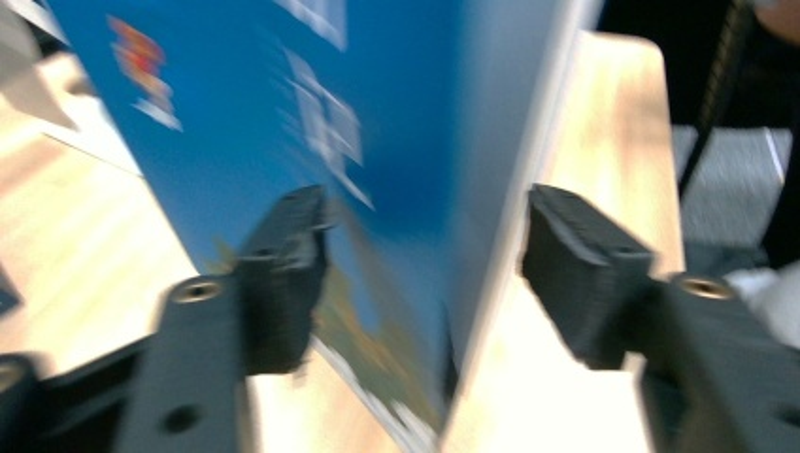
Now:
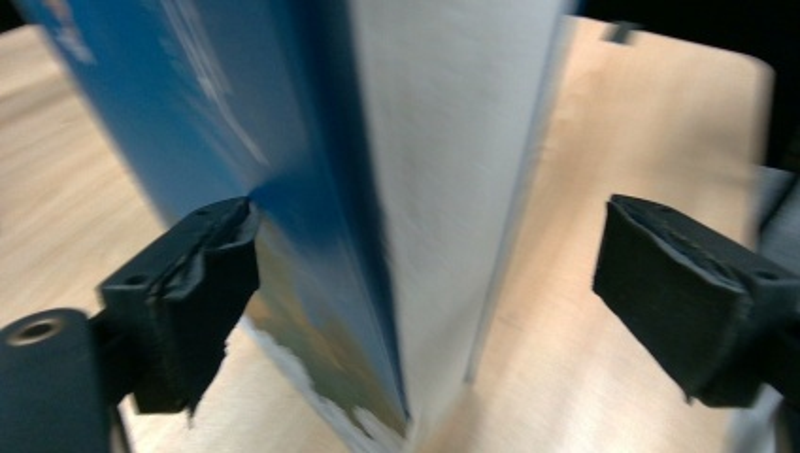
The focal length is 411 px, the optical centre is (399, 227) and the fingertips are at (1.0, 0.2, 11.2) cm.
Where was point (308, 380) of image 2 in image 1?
[355, 377]
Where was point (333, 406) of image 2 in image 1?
[375, 400]
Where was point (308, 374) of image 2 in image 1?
[354, 373]
